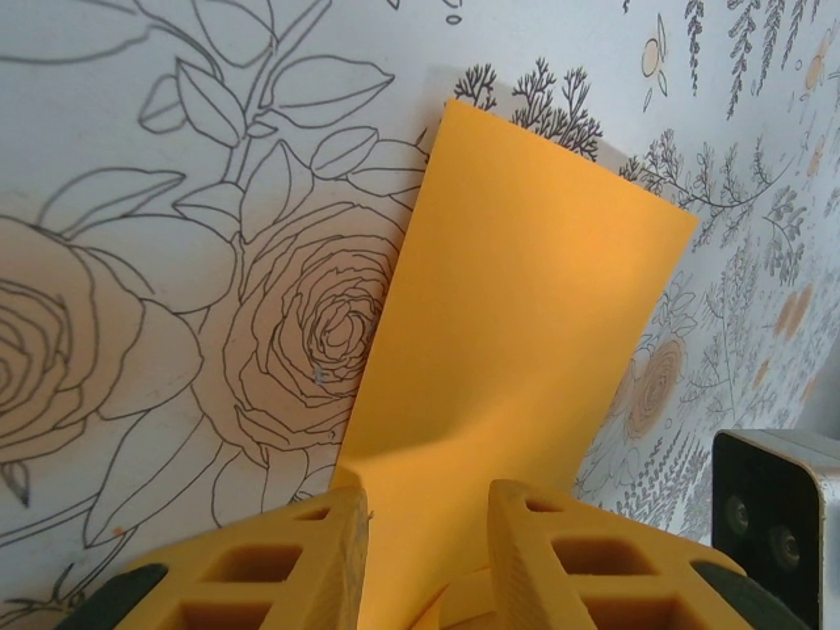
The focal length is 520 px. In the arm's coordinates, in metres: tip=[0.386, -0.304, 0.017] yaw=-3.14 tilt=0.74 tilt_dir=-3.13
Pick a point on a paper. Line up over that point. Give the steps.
Paper: at (525, 330)
Where the gripper would land: (396, 484)
Error right in the picture ≈ 0.034 m
Error up in the picture ≈ 0.022 m
Picture right, in the arm's axes = (cos(yaw), sin(yaw)) = (cos(-3.14), sin(-3.14)) = (-1.000, -0.002)
Picture up, in the arm's axes = (-sin(yaw), cos(yaw)) = (0.002, -1.000)
Move = error right × picture right + error up × picture up = 0.034 × (-1.000, -0.002) + 0.022 × (0.002, -1.000) = (-0.034, -0.022) m
Goal = tip + move = (0.386, -0.304) + (-0.034, -0.022) = (0.352, -0.326) m
Length of the move = √((-0.034)² + (-0.022)²) = 0.040 m
Lined up before moving (within 0.02 m)? 0.040 ≥ 0.02, so no
